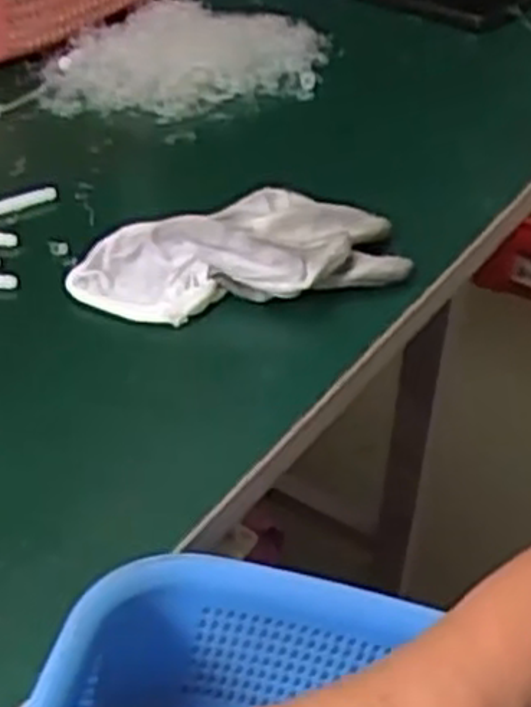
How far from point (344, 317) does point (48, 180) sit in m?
0.191

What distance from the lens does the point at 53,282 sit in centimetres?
50.0

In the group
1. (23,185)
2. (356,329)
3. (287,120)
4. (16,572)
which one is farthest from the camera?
(287,120)

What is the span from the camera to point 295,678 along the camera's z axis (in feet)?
1.263

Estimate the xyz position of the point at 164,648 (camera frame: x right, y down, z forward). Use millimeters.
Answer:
(-39, 114, 377)

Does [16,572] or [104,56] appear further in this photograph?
[104,56]

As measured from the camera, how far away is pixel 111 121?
2.058 feet

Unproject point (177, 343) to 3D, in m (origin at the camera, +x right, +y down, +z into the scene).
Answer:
(-0.041, -0.004, 0.474)

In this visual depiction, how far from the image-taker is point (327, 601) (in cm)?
37.0

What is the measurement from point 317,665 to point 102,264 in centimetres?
21.9

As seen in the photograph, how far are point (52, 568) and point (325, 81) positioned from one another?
0.388m

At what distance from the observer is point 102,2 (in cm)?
68.3

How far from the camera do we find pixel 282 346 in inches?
18.71

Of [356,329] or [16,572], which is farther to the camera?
[356,329]

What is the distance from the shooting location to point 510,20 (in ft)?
2.273

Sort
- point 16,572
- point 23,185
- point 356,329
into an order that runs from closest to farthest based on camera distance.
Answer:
point 16,572
point 356,329
point 23,185

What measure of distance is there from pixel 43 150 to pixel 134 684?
0.330m

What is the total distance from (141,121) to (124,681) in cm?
35.6

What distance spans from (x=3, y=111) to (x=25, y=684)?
399 millimetres

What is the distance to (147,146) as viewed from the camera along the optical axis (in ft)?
1.983

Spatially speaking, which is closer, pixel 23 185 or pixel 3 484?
pixel 3 484

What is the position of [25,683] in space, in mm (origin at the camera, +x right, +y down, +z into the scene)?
(-82, 112, 327)

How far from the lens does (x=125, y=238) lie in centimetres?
48.5
